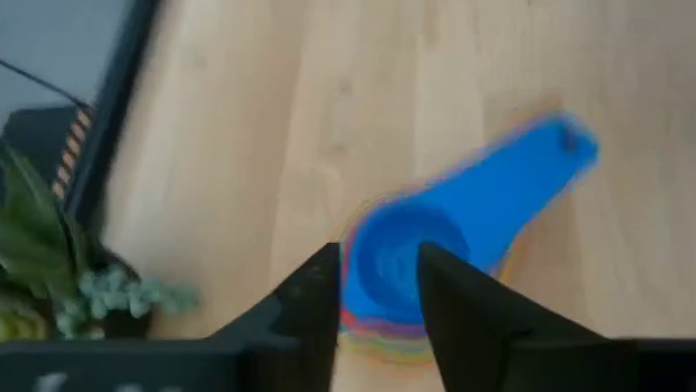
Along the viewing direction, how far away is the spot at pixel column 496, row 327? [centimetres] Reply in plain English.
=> In this image, the depth of the spot at pixel column 496, row 327 is roughly 6.7 cm.
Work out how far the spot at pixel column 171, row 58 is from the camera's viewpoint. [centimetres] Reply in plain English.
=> Judging by eye, the spot at pixel column 171, row 58 is 35.5 cm from the camera.
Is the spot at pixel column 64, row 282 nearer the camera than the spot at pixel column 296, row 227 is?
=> Yes
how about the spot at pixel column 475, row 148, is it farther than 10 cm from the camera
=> Yes
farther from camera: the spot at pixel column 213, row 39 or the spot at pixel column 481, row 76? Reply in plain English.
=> Between the spot at pixel column 213, row 39 and the spot at pixel column 481, row 76, the object deeper in the scene is the spot at pixel column 213, row 39.
